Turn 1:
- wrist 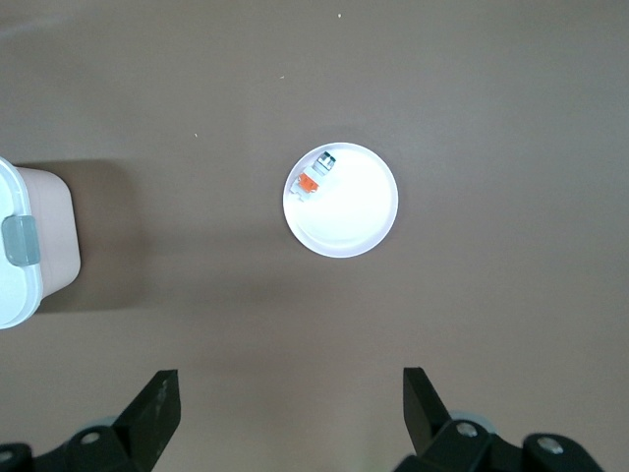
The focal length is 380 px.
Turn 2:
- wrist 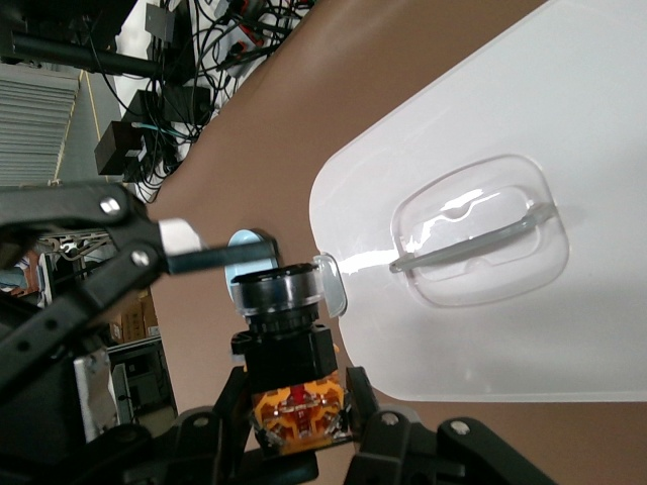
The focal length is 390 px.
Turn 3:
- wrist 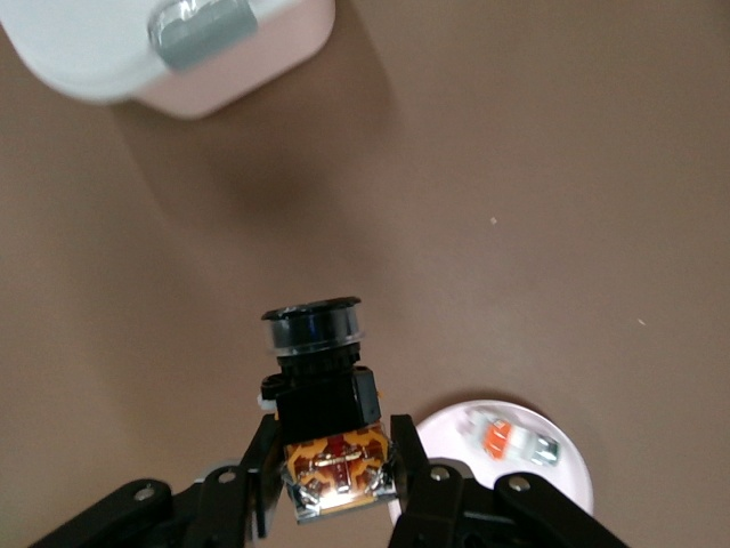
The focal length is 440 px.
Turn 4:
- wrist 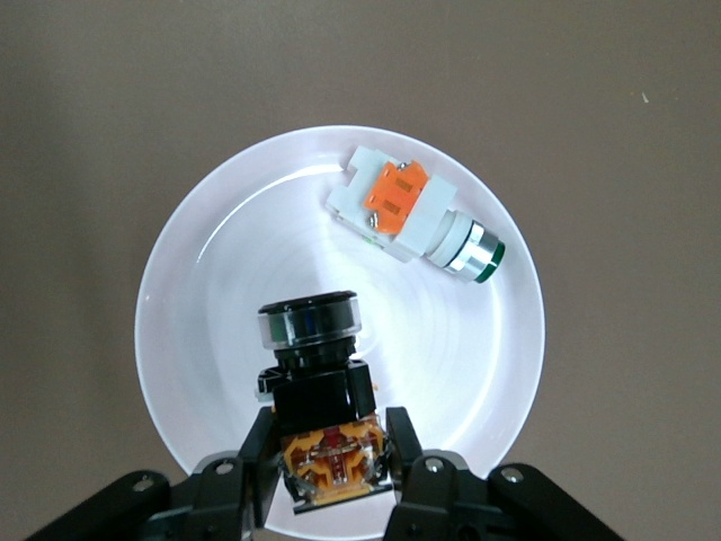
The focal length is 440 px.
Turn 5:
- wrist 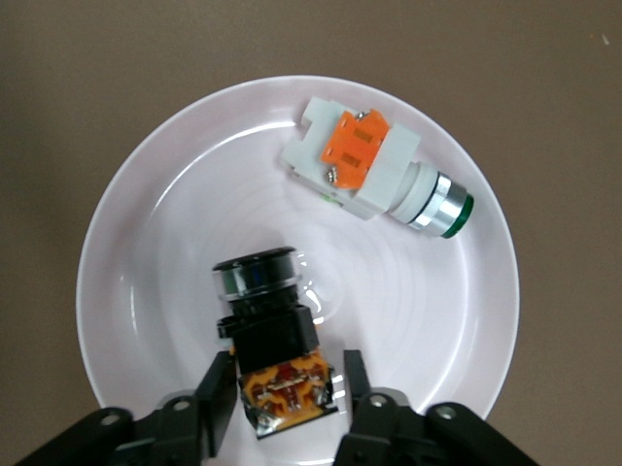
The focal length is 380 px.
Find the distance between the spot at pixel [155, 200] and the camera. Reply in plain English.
I'd say 0.160 m.
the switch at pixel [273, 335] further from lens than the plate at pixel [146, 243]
no
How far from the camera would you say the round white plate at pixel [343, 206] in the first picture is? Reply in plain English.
The round white plate at pixel [343, 206] in the first picture sits about 0.624 m away.
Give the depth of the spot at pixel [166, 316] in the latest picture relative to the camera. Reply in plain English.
The camera is 0.160 m from the spot at pixel [166, 316] in the latest picture.
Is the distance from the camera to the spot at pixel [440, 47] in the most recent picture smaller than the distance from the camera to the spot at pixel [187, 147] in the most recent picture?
no
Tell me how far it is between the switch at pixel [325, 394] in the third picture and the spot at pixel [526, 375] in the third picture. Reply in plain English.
The distance is about 0.335 m.
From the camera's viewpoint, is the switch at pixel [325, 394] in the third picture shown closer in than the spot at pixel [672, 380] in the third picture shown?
yes
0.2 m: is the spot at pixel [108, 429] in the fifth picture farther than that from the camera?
no
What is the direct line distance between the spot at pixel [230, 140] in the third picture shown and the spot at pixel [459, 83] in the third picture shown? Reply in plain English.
About 0.226 m, straight-line.
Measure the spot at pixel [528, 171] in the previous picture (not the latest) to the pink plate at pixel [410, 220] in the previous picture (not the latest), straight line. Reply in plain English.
0.086 m
